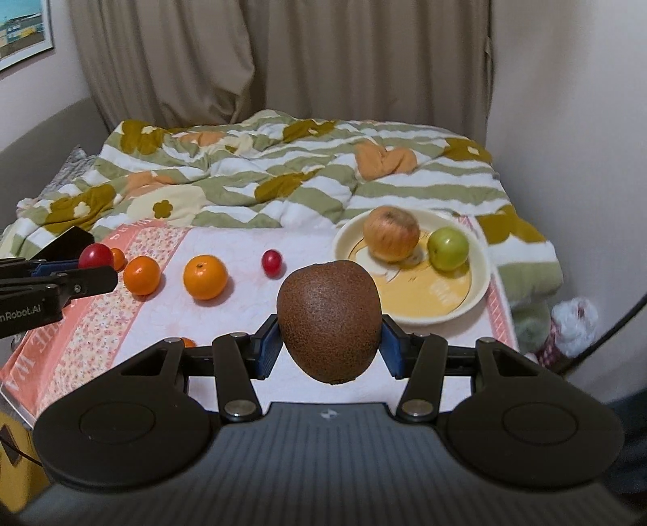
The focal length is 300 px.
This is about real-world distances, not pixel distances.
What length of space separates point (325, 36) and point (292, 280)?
142.4cm

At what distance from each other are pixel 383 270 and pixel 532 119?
91.2 centimetres

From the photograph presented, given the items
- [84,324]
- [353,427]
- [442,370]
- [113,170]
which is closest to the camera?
[353,427]

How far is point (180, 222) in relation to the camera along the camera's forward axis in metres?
0.819

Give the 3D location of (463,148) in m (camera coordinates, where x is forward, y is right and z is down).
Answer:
(1.037, 0.525, -0.385)

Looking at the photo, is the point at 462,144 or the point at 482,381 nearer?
the point at 482,381

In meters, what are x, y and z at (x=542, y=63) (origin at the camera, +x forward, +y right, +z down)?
(0.652, 0.704, -0.606)

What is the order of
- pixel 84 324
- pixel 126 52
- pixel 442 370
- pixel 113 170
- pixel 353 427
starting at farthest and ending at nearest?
1. pixel 126 52
2. pixel 113 170
3. pixel 84 324
4. pixel 442 370
5. pixel 353 427

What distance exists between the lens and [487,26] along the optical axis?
92.3 centimetres

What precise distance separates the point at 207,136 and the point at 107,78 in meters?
0.912

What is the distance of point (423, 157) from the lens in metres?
0.978

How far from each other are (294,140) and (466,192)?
0.713 meters

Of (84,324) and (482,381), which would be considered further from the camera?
(84,324)

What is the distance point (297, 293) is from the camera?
4.88 inches

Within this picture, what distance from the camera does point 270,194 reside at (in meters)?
0.859

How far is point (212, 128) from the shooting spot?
4.431 feet

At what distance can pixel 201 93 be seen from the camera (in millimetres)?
1277

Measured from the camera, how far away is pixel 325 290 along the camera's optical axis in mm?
121

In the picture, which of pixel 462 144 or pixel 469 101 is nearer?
pixel 462 144

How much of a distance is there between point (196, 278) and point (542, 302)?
0.690m

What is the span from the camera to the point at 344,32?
44.38 inches

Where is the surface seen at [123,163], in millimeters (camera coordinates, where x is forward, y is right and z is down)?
(1028, -858, -360)

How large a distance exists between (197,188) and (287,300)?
859mm
